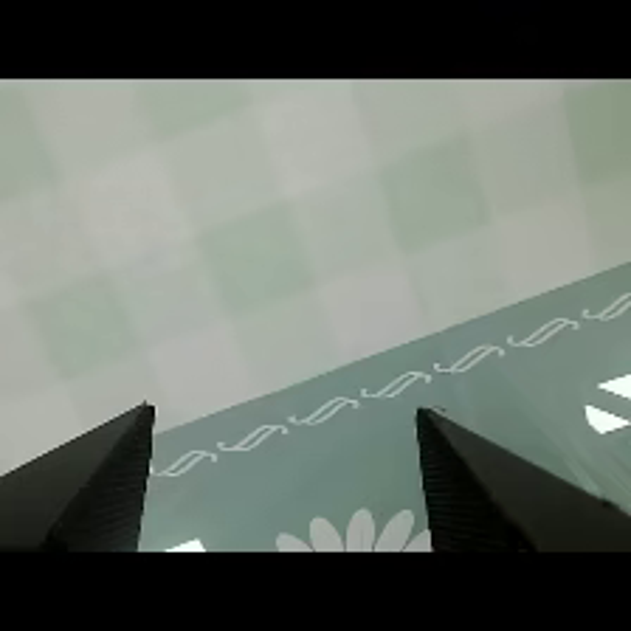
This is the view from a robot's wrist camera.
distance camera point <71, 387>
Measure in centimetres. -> 29.3
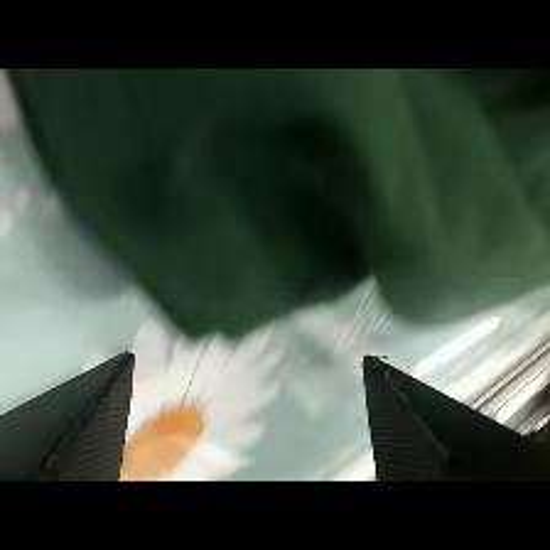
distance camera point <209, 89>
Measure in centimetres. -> 16.2
